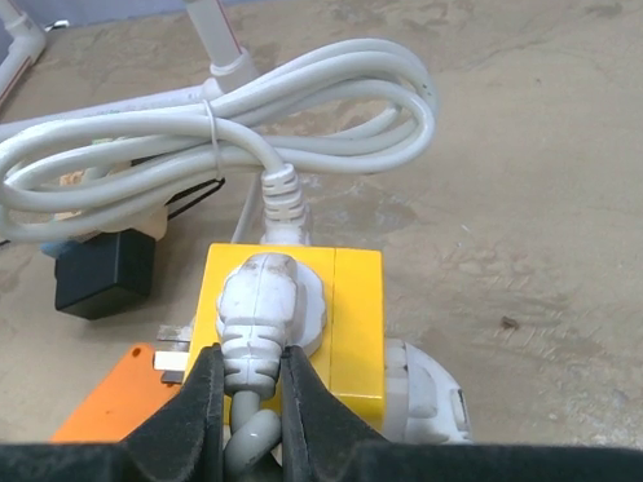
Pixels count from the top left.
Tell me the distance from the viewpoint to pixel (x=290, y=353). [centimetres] Approx. 13.9 cm
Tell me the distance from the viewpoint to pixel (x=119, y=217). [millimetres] Approx. 190 mm
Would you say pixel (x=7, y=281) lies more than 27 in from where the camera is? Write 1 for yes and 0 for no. 0
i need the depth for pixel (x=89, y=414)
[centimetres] Approx. 30.6 cm
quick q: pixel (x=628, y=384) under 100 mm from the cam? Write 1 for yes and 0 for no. 0
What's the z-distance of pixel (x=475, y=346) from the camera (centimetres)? Approx. 29.8 cm
